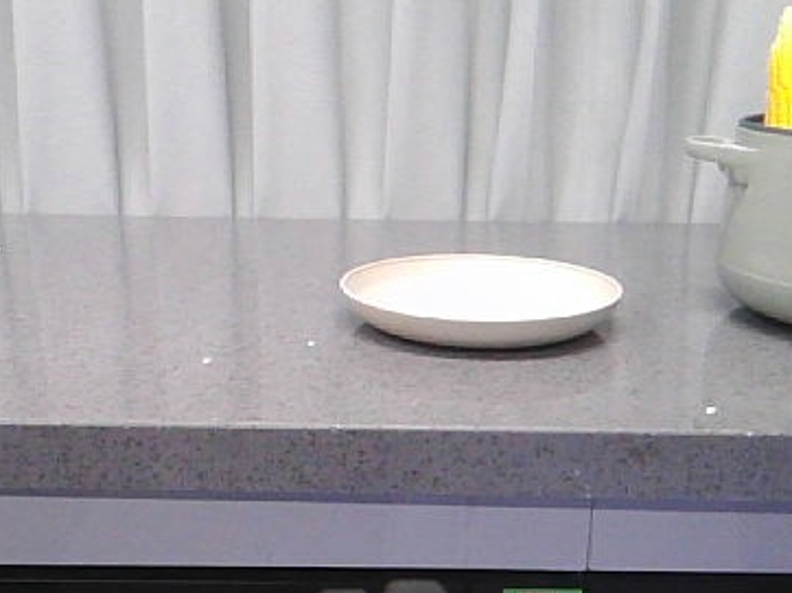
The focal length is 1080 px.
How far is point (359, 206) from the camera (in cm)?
117.8
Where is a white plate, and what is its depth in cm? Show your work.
Position in the image: (532, 285)
Edge pixels: (348, 300), (618, 300)
Size in pixels = 618 - 348 = 270 px
True size ≈ 18.3 cm
Depth = focal length × true size / size in pixels = 1080 × 18.3 / 270 = 73.2 cm
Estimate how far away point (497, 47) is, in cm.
112.2
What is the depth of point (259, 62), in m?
1.117
